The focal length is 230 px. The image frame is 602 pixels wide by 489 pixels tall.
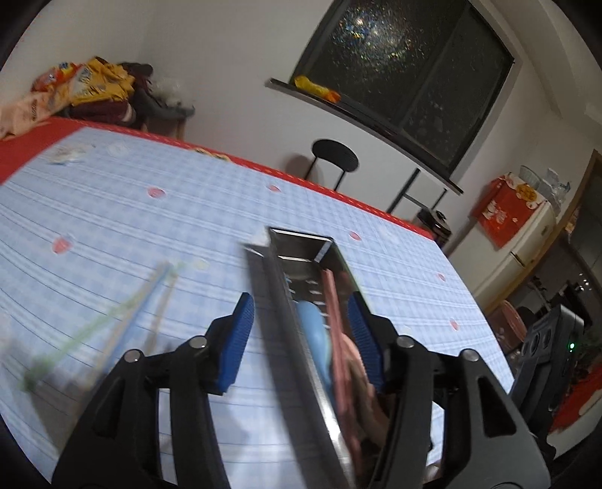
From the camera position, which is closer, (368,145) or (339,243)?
(339,243)

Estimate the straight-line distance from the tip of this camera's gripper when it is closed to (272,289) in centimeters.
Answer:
11.7

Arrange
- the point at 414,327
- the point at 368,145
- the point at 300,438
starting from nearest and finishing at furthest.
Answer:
the point at 300,438 → the point at 414,327 → the point at 368,145

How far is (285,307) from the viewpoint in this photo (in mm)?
203

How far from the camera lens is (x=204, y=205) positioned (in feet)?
1.02

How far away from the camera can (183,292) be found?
0.648 feet

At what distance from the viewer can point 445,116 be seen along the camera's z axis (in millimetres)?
1230

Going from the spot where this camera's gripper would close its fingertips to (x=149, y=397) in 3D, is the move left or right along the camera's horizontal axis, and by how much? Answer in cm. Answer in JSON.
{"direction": "left", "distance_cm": 4.8}

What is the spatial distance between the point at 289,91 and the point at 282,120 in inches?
6.20

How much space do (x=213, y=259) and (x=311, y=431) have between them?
7.93 inches

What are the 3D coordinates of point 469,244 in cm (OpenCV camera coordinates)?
(139.5, 2.8, 155.7)

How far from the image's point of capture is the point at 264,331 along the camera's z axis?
0.21 m

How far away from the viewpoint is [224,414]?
13.2 centimetres

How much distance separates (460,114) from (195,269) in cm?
188.6

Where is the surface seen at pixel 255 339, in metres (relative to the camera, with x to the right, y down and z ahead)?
(-0.042, 0.090, 0.197)

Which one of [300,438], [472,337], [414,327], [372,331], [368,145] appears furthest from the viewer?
[368,145]

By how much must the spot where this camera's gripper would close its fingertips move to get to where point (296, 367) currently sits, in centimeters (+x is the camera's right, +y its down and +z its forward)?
(-0.4, 7.3, 4.8)

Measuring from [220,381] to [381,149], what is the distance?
4.630ft

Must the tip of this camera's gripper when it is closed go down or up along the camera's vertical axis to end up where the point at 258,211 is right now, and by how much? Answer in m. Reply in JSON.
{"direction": "up", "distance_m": 0.081}

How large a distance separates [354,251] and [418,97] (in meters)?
1.37

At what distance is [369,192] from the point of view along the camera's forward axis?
1.42 meters

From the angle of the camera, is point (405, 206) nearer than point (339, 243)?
No

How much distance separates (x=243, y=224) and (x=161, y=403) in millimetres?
248

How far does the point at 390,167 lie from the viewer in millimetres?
1328

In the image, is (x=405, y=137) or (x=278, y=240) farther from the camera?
(x=405, y=137)

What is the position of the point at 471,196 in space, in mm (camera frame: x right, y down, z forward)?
(1424, -374, 1530)

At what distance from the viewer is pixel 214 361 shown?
6.7 centimetres
